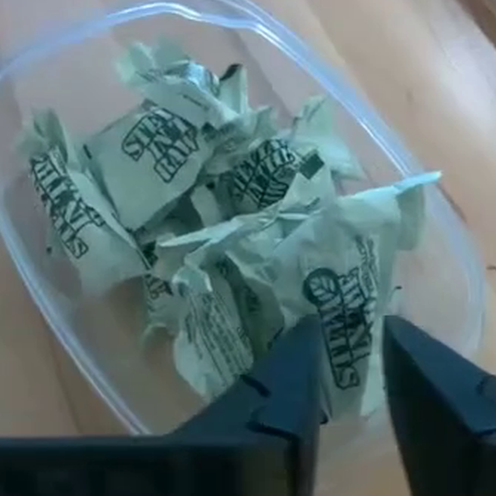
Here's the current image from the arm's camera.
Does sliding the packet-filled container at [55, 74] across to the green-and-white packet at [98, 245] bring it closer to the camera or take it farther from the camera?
closer
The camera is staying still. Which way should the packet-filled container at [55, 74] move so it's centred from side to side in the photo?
right
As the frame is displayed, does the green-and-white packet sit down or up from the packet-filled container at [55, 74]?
down
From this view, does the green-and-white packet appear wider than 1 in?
nope
